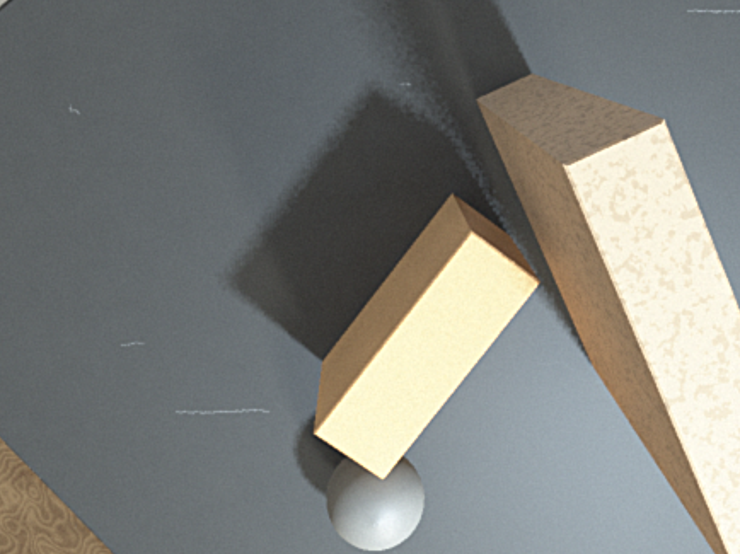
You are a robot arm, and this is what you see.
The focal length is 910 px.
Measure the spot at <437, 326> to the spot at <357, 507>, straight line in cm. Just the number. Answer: 10
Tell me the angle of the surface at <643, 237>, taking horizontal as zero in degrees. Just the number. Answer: 0
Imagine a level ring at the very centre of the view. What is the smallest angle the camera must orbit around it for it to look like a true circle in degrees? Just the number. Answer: 16
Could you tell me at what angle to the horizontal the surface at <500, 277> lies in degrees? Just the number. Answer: 0
